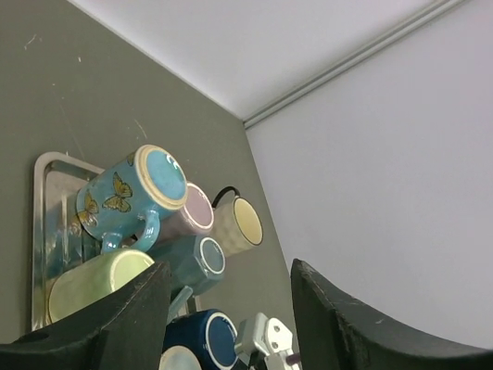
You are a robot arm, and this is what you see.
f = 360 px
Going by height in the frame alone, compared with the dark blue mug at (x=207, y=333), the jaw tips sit higher.
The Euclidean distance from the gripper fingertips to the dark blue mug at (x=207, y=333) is 29 cm.
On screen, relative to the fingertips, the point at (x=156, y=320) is lower.
